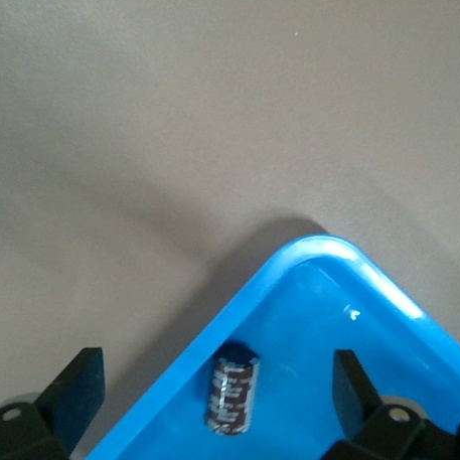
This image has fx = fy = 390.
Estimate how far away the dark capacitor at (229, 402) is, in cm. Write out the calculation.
Actual size ≈ 5.4 cm
Edge pixels: (225, 435), (239, 344)
Apparent size = √((239 − 225)² + (435 − 344)²) = 92 px
Distance = focal length × actual size / apparent size = 390 × 5.4 / 92 = 22.9 cm
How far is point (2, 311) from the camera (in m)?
0.236
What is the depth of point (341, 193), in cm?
25.1
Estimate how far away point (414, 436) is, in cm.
9.6
